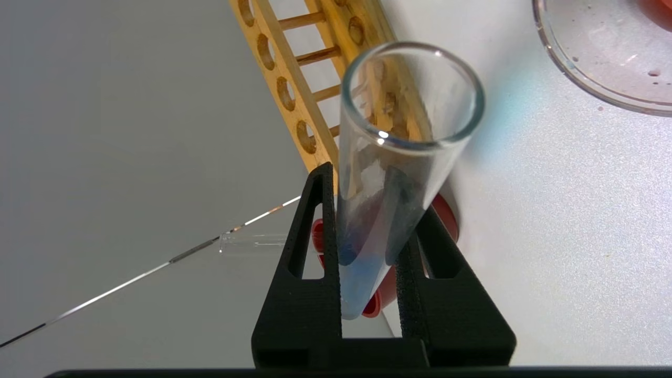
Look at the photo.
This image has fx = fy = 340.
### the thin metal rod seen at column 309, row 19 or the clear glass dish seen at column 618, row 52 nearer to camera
the clear glass dish

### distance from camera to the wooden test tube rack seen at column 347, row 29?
248 mm

